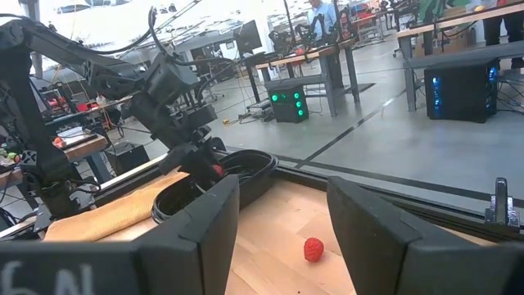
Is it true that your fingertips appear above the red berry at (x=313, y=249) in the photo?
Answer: Yes.
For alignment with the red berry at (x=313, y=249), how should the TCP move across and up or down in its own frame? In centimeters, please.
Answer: In the plane at right angles to the fingers, the tool must move to align with the red berry at (x=313, y=249) by 5.0 centimeters right and 16.6 centimeters down.
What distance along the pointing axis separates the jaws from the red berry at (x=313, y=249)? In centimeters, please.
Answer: The fingertips would draw even with the red berry at (x=313, y=249) after a forward move of 15.1 centimeters.
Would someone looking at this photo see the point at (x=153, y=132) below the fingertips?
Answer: No.
